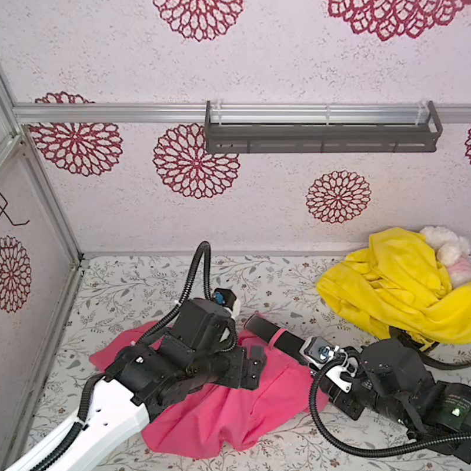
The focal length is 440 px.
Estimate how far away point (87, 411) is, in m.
0.473
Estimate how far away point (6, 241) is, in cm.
95.9
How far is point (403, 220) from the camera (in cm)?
119.4
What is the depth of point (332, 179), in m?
1.101
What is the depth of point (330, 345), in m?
0.619
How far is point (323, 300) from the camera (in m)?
1.126
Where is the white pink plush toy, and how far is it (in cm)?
(453, 249), 102.5 cm
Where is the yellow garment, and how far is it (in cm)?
(398, 283), 101.0 cm
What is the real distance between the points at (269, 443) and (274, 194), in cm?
61.3
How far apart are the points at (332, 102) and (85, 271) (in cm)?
78.5
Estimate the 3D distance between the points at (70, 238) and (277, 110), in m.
0.670
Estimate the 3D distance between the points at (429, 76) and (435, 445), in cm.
74.8
